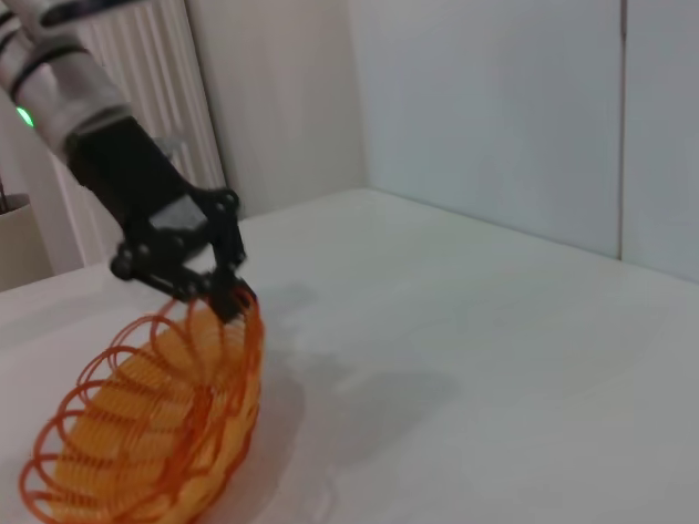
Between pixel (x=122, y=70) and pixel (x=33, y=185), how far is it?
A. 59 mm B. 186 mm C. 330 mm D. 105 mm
C
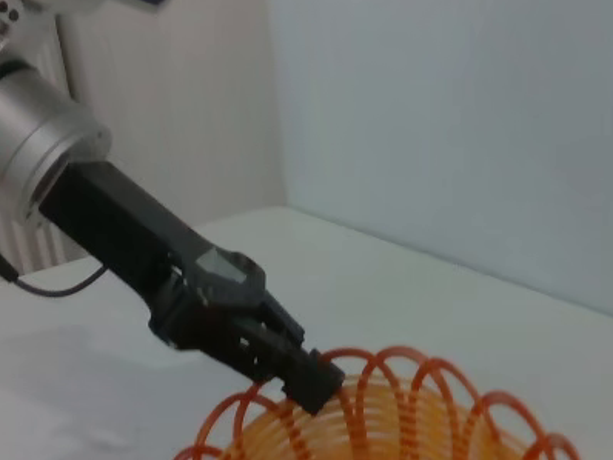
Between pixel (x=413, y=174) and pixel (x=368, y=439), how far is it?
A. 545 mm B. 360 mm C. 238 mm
B
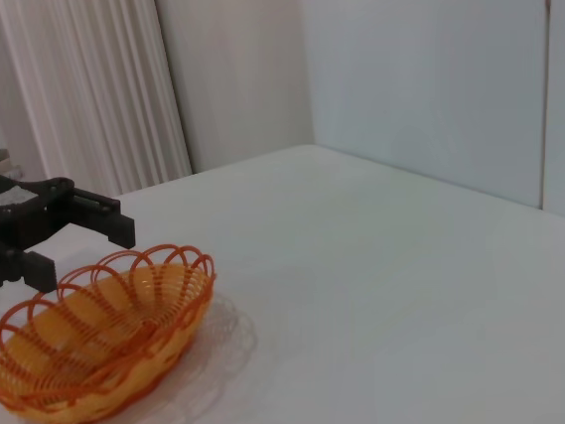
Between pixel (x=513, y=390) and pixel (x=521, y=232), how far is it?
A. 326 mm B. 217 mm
B
